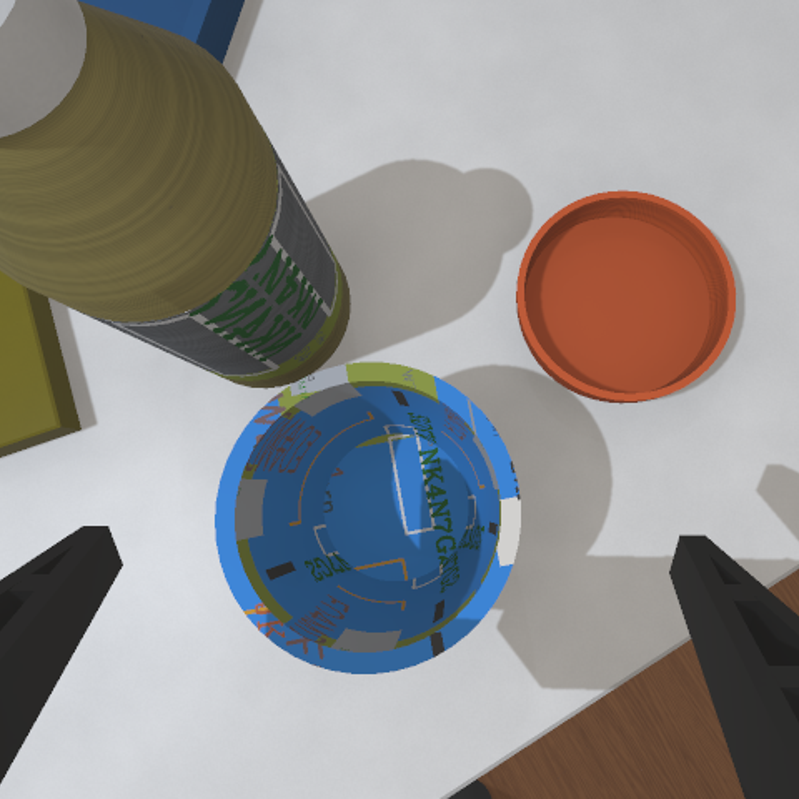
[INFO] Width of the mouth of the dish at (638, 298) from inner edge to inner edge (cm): 6.7 cm
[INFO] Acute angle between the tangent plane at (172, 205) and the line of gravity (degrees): 31 degrees
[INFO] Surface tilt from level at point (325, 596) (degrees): 82 degrees
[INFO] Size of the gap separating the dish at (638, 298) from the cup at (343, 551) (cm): 3.3 cm
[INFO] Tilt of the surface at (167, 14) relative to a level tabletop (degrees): 0 degrees
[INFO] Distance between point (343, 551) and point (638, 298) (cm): 13.3 cm
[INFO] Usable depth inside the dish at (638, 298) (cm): 1.2 cm
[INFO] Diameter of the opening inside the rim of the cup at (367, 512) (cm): 6.4 cm
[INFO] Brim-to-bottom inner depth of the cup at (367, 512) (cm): 5.8 cm
